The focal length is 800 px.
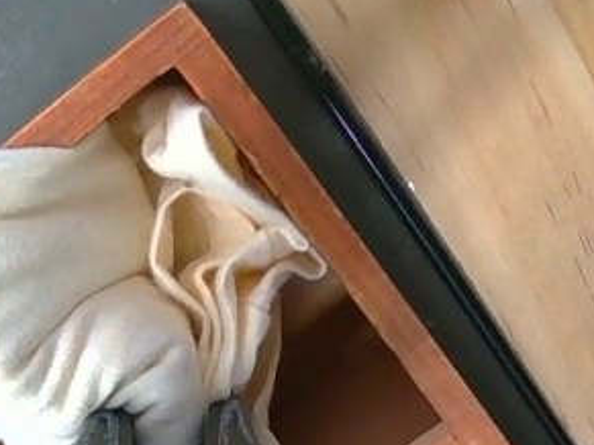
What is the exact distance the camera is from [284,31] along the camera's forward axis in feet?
0.545

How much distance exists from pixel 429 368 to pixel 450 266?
1.82 inches

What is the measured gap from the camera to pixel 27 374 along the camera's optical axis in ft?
0.385

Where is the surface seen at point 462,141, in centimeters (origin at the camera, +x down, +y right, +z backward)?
(-1.6, 3.2, -16.5)

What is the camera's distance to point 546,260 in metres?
0.177

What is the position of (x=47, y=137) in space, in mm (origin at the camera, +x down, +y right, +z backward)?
(-14, -41, -130)

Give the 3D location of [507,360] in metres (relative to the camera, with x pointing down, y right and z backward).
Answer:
(0.033, 0.049, -0.195)

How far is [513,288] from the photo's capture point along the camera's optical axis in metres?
0.177

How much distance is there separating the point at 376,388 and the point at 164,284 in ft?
0.199

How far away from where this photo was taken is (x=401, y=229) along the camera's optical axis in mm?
185

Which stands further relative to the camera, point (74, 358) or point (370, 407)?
point (370, 407)

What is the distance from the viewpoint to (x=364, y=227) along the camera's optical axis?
0.183 m

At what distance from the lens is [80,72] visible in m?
0.164

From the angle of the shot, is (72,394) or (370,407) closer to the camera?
(72,394)

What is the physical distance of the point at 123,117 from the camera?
13.8 cm

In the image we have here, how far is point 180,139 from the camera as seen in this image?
128 mm

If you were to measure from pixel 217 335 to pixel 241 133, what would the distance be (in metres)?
0.032

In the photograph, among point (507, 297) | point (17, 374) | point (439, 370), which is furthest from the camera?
point (507, 297)

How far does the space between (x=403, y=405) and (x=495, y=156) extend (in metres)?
0.053

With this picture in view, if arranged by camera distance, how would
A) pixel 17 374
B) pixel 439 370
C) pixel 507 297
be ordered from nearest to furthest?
1. pixel 17 374
2. pixel 439 370
3. pixel 507 297
